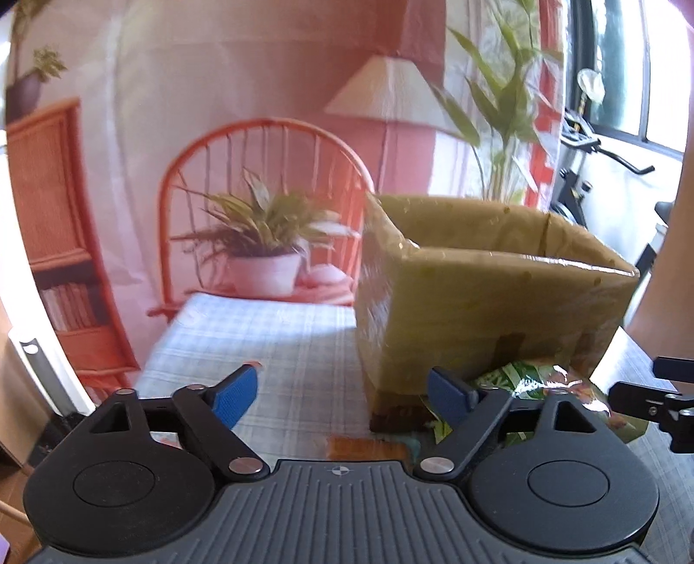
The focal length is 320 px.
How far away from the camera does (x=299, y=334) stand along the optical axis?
0.490m

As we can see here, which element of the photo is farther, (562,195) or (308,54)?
(562,195)

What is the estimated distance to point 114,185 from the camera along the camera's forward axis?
435mm

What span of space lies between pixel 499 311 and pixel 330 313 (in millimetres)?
331

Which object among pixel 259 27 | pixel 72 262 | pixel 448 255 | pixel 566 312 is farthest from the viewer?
pixel 72 262

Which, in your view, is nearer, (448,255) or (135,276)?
(448,255)

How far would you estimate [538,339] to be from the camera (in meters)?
0.269

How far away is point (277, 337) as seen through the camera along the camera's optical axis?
479 mm

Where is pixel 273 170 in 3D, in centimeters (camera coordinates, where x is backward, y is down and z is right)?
(-51.3, -20.8, -11.4)

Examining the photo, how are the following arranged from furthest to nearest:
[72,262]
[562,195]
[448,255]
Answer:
[562,195]
[72,262]
[448,255]

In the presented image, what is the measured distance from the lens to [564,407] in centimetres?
7.7

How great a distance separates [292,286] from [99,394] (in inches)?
22.45

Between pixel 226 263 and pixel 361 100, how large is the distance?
38.4cm

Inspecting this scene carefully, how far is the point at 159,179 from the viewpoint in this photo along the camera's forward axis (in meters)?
0.460

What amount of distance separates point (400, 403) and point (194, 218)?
0.448 m

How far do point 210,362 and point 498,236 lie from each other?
0.445m

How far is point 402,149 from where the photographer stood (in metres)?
0.555

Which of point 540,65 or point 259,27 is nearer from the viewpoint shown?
point 259,27

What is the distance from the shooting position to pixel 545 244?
40.6 cm

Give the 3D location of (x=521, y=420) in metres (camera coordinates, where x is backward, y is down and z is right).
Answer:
(-0.083, 0.039, 0.055)

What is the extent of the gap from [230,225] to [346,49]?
37.1 centimetres

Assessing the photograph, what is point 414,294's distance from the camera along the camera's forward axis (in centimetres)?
24.4

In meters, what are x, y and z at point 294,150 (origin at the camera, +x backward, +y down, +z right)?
(-0.505, -0.241, -0.078)
